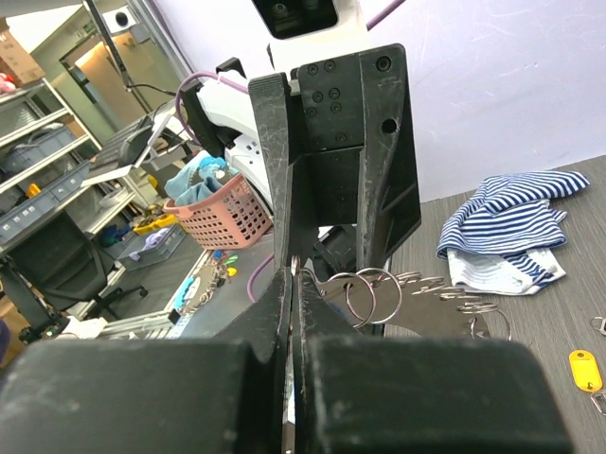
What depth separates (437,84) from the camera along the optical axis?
2.246 feet

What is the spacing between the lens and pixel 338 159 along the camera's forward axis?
0.738ft

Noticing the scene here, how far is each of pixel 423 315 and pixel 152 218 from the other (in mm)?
4245

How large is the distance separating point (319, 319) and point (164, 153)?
906mm

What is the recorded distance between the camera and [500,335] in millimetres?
462

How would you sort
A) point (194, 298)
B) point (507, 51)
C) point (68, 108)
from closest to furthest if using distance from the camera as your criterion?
point (507, 51) < point (194, 298) < point (68, 108)

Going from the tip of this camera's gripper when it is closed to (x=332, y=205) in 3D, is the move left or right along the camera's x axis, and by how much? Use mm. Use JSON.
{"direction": "right", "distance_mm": 24}

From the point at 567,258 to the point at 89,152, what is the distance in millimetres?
4626

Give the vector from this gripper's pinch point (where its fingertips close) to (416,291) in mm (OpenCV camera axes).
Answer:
(50, 7, 2)

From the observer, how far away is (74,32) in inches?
157.23

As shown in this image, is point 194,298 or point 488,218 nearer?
point 488,218

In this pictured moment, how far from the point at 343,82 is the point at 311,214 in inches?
3.08

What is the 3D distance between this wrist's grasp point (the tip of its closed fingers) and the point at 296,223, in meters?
0.057

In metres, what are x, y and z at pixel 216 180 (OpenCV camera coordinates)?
(-0.199, -0.125, 0.909)

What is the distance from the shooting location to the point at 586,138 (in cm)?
66.9

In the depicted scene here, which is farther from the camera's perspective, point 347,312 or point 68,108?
point 68,108

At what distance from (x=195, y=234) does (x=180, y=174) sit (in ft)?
0.594

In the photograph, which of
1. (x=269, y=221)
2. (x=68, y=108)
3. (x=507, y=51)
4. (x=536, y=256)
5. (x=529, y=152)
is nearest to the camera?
(x=536, y=256)

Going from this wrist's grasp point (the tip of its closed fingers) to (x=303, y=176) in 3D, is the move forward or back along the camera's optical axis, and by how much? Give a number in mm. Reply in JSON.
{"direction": "forward", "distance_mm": 71}

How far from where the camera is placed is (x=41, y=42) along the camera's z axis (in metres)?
3.919

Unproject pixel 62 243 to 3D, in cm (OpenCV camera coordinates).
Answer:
(-179.4, 9.4, 280.4)

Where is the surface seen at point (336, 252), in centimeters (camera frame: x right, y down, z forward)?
(5.6, 3.0, 53.7)

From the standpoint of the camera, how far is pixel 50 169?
12.435 feet

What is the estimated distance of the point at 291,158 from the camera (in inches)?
8.18

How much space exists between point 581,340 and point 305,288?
1.446 ft

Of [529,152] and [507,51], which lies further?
[529,152]

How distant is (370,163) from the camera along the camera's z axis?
186 mm
